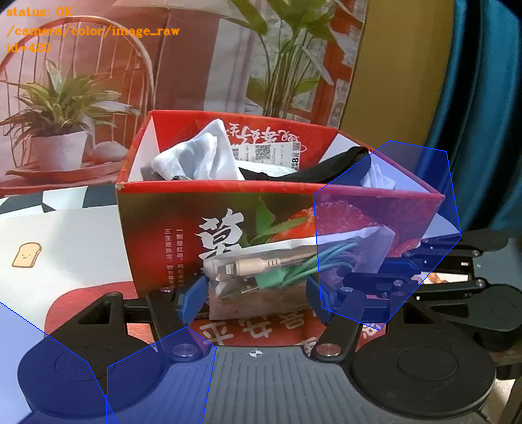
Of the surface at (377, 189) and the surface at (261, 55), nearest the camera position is the surface at (377, 189).
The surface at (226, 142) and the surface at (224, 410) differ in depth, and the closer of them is the surface at (224, 410).
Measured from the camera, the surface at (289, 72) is 49.3 centimetres away.
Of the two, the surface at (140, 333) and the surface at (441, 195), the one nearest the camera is the surface at (140, 333).
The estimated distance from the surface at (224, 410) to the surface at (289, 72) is 60.0 centimetres.
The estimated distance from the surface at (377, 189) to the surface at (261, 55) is 44.8 centimetres.
